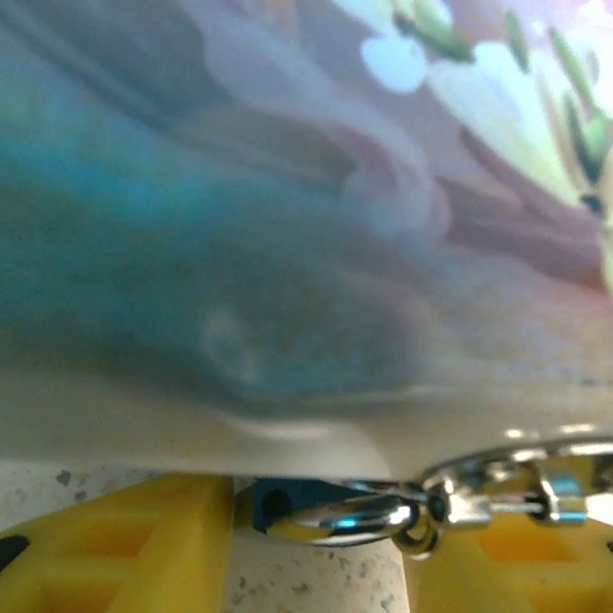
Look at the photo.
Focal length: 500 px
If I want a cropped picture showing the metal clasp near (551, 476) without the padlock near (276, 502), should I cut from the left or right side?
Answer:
Left
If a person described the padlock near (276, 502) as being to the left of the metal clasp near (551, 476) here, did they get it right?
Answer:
Yes
